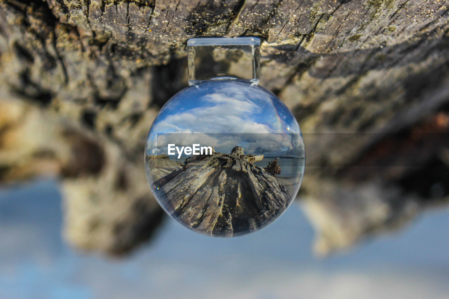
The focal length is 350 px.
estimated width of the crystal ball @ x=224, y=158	8.0 cm
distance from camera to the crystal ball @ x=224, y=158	17.0 cm
